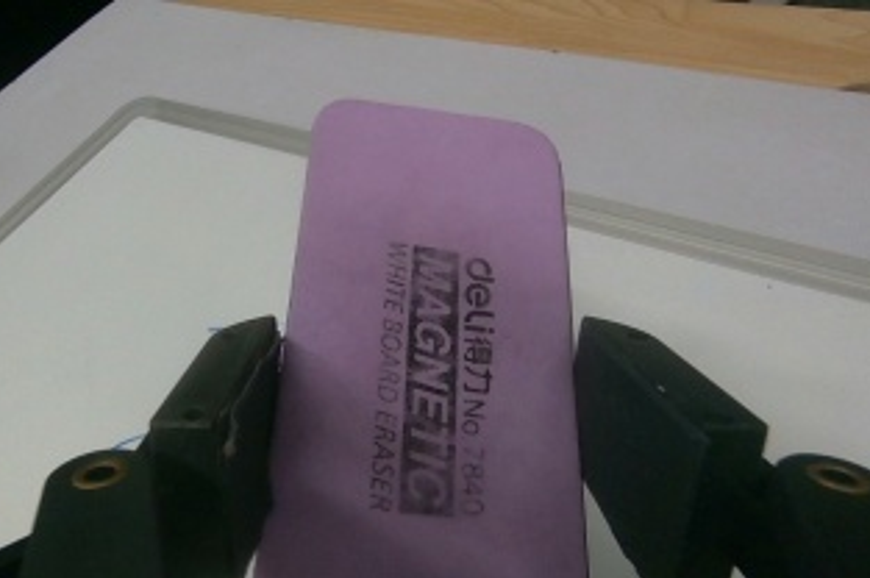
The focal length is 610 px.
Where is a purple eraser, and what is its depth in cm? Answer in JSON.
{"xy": [421, 562], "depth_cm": 8.2}
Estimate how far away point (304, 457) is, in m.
0.087
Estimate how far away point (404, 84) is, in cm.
34.7
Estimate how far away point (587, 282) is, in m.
0.231
